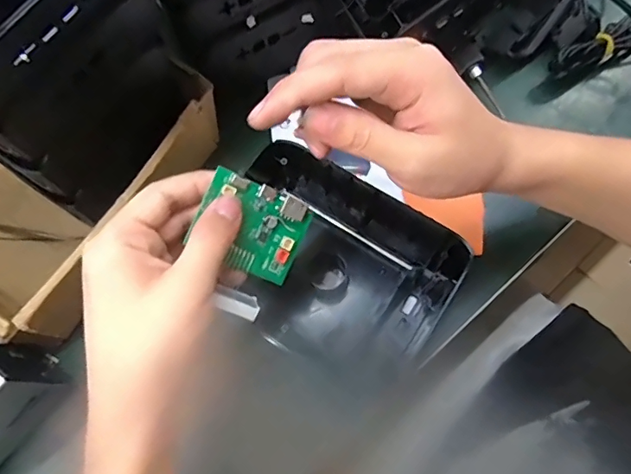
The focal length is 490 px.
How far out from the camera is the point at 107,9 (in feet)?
0.850

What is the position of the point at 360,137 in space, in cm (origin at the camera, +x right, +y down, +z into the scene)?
(2.0, -4.4, 21.5)

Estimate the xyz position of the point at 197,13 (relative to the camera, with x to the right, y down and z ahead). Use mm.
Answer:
(-80, -152, 331)

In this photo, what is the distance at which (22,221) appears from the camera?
0.383 meters

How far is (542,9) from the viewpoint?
0.396m

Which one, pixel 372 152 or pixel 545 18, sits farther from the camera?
pixel 545 18

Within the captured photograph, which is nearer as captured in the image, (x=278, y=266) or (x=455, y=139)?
(x=455, y=139)

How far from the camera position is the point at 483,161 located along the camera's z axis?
0.744 feet

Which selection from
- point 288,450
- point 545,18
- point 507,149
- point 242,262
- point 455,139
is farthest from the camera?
point 288,450

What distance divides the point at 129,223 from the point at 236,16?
190mm

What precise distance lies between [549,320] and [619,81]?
0.235m

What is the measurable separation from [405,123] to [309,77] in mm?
52

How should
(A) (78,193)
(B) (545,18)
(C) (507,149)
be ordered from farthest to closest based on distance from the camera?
(B) (545,18) → (A) (78,193) → (C) (507,149)

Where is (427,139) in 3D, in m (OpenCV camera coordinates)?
(0.050, -0.043, 0.217)

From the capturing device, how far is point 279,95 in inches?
7.89

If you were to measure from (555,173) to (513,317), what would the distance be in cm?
28.9

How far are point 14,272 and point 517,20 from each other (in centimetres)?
44.5

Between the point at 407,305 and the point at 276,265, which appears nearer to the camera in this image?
the point at 276,265

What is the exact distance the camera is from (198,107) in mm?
341

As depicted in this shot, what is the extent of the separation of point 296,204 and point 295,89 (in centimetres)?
7.3

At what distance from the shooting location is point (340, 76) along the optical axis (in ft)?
0.653

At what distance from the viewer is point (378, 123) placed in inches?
8.55

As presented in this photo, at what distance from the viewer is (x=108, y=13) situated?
0.260 metres
